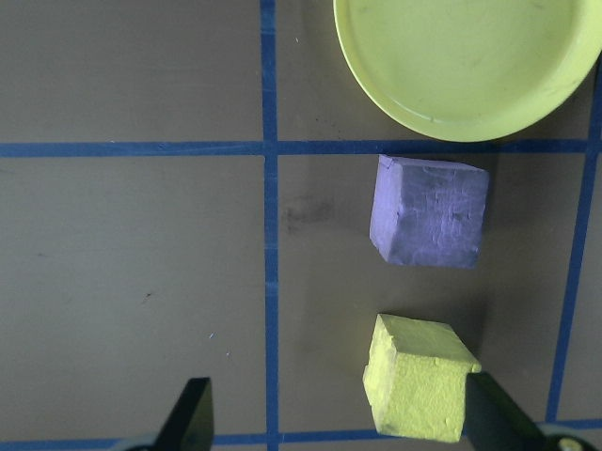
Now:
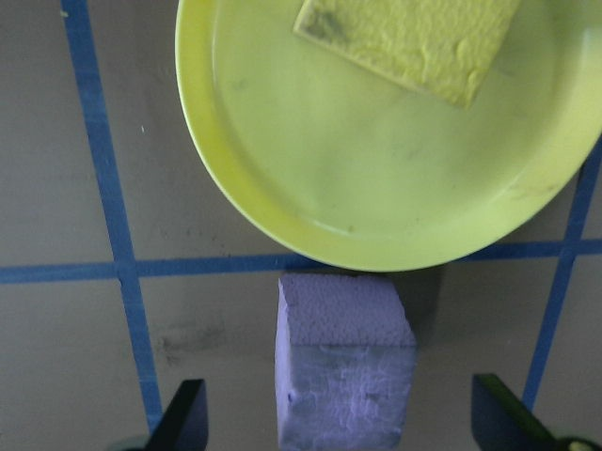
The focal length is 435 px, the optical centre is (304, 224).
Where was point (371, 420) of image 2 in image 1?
[455, 238]
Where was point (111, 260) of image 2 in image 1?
[261, 140]
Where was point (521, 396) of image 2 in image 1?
[565, 284]
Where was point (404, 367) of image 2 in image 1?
[481, 191]
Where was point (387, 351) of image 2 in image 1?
[468, 176]
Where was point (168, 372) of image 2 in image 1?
[288, 241]
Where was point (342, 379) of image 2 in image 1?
[436, 199]
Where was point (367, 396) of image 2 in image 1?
[453, 216]
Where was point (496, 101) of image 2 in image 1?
[531, 27]
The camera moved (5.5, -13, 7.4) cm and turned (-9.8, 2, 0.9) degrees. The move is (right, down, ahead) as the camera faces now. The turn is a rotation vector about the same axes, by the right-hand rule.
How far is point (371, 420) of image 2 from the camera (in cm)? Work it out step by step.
In image 1: (455, 238)
Lens distortion: small
With the camera's turn undone = (455, 238) rotated by (9.8, -2, -0.9) degrees = (439, 161)
Shift in y = 161 - 420 = -259 px
Pixels from centre = 161 - 224 = -63 px
Depth = (focal length × move down - pixels from centre × move ahead) / shift = (435 × (-13) - (-63) × 7.4) / (-259) = (-5655 - (-466.2)) / (-259) = -5188.8 / (-259) = 20.0 cm
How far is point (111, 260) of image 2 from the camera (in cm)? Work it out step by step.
In image 1: (261, 140)
Lens distortion: small
With the camera's turn undone = (261, 140) rotated by (9.8, -2, -0.9) degrees = (241, 60)
Shift in y = 60 - 260 = -200 px
Pixels from centre = 60 - 224 = -164 px
Depth = (focal length × move down - pixels from centre × move ahead) / shift = (435 × (-13) - (-164) × 7.4) / (-200) = (-5655 - (-1213.6)) / (-200) = -4441.4 / (-200) = 22.2 cm
